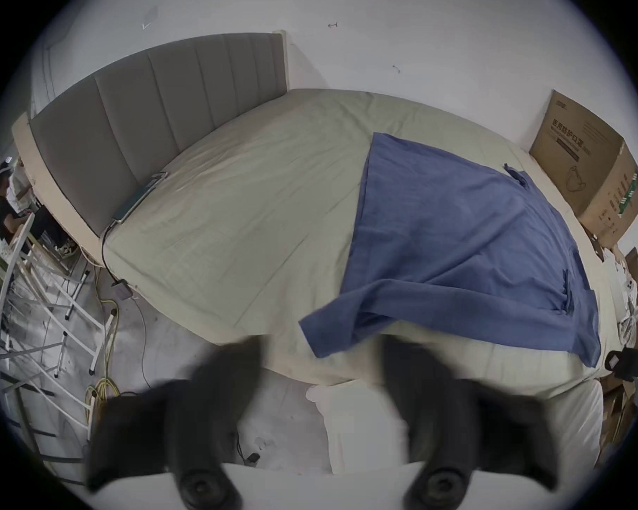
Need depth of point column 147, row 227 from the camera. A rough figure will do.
That's 26 cm.

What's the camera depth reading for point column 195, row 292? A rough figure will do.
20 cm from the camera.

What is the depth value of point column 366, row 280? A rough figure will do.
Estimated at 20 cm.

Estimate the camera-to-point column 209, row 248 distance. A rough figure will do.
23 cm from the camera.

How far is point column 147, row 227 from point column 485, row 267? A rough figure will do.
That's roughly 52 cm.

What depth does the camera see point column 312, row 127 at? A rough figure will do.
The camera is 45 cm from point column 312, row 127.

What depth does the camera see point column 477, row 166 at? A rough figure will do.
I'd say 36 cm.

